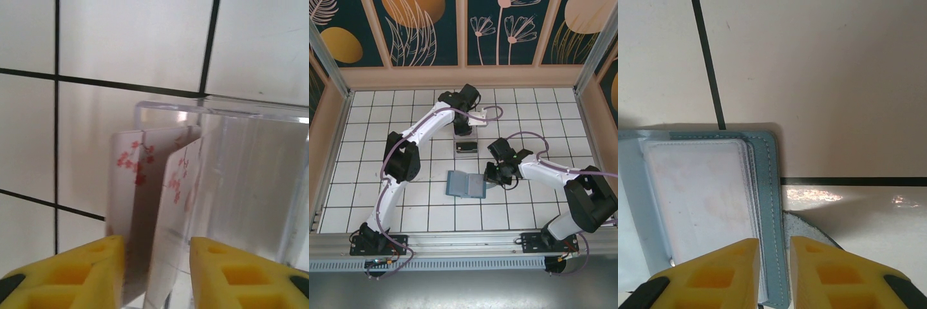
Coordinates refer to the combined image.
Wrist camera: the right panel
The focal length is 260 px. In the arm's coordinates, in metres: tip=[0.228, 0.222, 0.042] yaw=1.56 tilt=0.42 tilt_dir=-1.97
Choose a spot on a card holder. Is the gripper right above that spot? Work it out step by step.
Card holder: pixel (764, 193)
Where the gripper would land: (800, 209)
Offset right in the image ≈ -0.017 m
Offset up in the image ≈ 0.008 m
Image right, in the arm's axes = (cos(yaw), sin(yaw)) = (cos(1.56), sin(1.56)) = (0.011, 1.000)
Image up, in the arm's axes = (-sin(yaw), cos(yaw)) = (-1.000, 0.011)
Move = offset right * image right + offset up * image up = -0.017 * (0.011, 1.000) + 0.008 * (-1.000, 0.011) = (-0.008, -0.017) m
New position = tip + move = (0.228, 0.222) + (-0.008, -0.017) = (0.220, 0.205) m
Length of the move = sqrt((-0.008)^2 + (-0.017)^2) = 0.019 m
Lined up (within 0.02 m)? 0.019 < 0.02, so yes
